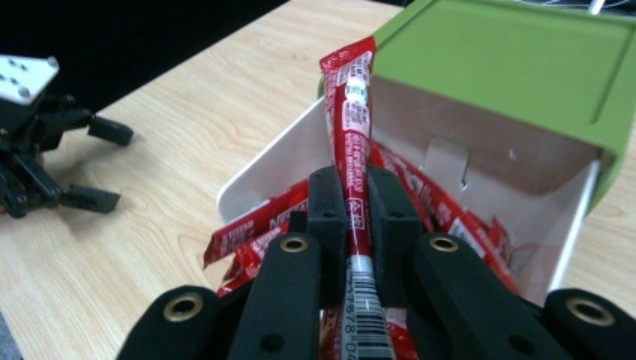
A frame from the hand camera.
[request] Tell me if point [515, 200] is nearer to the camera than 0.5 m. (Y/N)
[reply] Y.
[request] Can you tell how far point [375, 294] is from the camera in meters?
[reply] ~0.077 m.
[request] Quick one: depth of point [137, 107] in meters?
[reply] ~0.418 m.
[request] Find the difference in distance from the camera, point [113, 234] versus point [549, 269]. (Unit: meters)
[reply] ~0.168 m.
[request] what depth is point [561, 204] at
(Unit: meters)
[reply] ~0.153 m.
